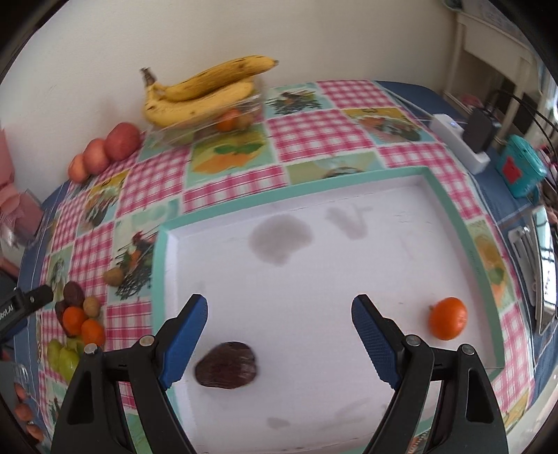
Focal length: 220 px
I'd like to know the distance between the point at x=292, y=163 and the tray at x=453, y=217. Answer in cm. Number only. 18.8
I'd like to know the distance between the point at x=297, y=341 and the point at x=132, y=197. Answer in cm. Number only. 28.9
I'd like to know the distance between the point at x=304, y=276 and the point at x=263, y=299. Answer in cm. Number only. 4.0
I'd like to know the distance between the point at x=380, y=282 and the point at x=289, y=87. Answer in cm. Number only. 39.0
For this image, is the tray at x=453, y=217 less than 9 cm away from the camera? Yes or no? no
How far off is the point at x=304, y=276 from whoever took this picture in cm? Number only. 18.0
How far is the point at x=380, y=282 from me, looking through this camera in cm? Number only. 16.7
